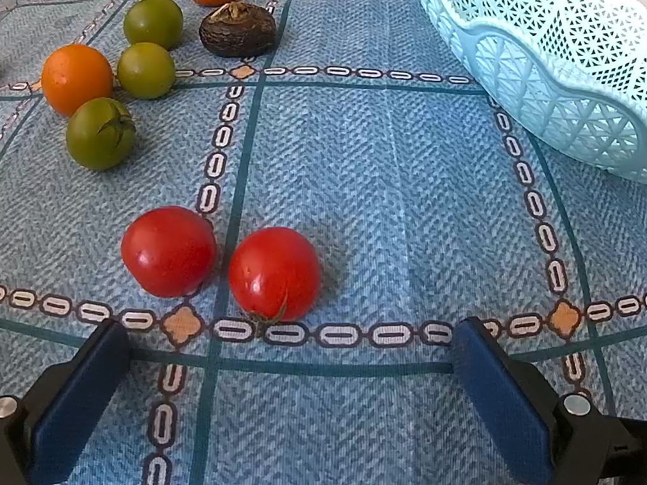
### How wide is the red tomato located at x=168, y=247, so I know how far to open the claw?
[a] 59 mm
[b] 27 mm
[b] 27 mm

### Could you estimate how far the blue checked cloth is from the camera?
[a] 89 mm
[b] 163 mm
[a] 89 mm

### Identify whichever of the light blue lattice basket and the orange located at x=75, y=71 lies farther from the camera.
[a] the light blue lattice basket
[b] the orange
[a] the light blue lattice basket

### Please report the distance between the lens and the red tomato located at x=168, y=247.
[a] 108 mm
[b] 75 mm
[a] 108 mm

